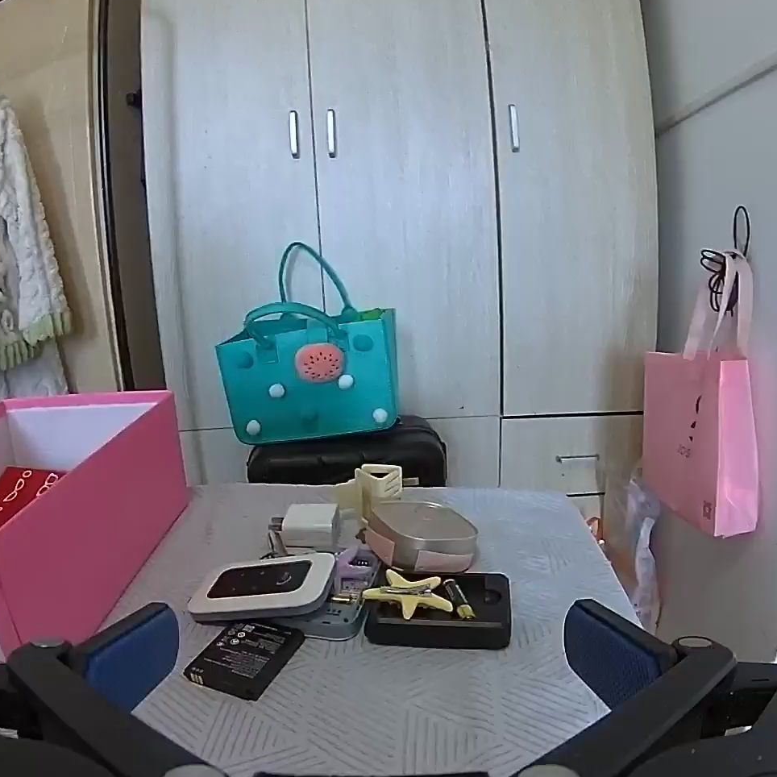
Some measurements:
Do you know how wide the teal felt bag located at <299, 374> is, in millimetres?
321 millimetres

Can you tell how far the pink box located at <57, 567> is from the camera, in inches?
Close to 12.6 inches.

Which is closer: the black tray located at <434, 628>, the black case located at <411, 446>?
That would be the black tray.

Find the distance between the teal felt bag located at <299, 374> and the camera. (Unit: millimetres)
1040 millimetres or so.

